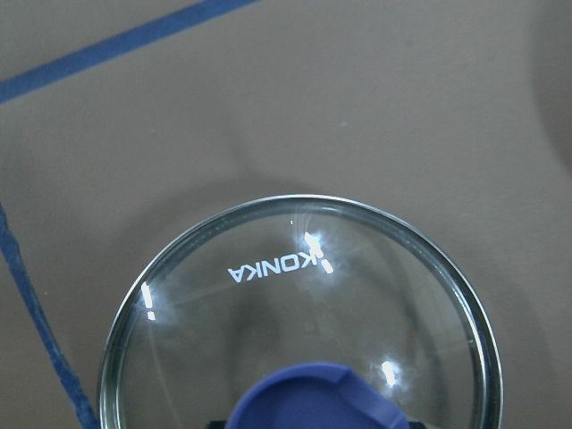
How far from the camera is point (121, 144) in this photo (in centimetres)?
21.2

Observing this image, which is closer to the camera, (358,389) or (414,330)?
(358,389)

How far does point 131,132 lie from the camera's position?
0.693ft

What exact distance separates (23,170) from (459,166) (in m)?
0.224

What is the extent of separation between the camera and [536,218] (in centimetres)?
21.8

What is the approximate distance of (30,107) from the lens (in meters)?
0.210

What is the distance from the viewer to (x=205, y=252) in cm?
20.7

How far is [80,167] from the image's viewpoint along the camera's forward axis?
0.212 m

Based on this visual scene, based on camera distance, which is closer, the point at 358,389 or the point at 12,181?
the point at 358,389

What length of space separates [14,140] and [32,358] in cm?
11.4

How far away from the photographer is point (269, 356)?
0.213 meters

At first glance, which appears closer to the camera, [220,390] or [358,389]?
[358,389]

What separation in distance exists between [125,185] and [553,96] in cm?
22.5

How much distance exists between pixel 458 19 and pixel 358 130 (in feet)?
0.246

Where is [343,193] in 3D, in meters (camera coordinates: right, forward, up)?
(0.030, 0.215, 0.012)

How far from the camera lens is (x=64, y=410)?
221 mm

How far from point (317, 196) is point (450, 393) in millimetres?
120

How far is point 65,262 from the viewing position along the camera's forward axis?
21.5cm

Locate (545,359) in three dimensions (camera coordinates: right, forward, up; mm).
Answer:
(139, 223, -77)

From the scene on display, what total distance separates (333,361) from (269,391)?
0.083 m

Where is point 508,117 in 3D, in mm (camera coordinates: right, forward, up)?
(114, 214, 51)
